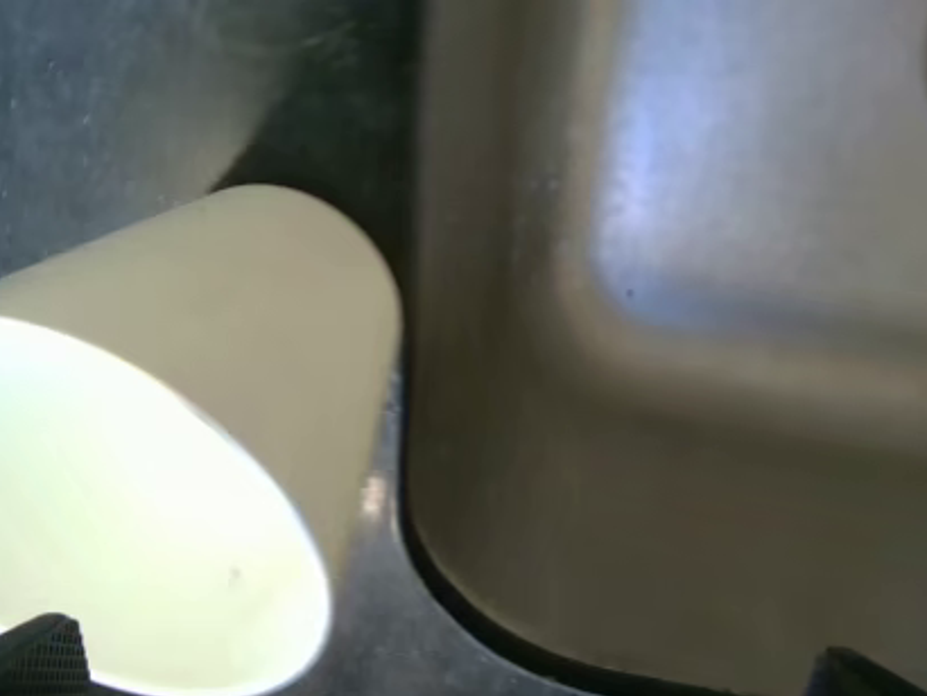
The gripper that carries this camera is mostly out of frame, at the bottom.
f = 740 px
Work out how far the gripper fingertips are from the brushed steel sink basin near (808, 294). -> Measured from the fingertips, the brushed steel sink basin near (808, 294) is 14.4 centimetres away.
